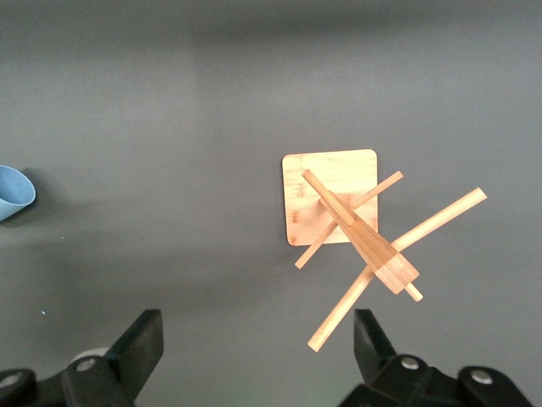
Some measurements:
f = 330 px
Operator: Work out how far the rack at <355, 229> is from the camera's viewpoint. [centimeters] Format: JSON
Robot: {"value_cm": 33.4}
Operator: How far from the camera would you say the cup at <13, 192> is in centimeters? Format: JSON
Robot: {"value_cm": 56.1}
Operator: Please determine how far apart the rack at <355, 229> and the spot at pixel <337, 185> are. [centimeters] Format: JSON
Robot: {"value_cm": 23.6}
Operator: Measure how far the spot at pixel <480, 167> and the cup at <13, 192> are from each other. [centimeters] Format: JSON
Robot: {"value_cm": 81.5}
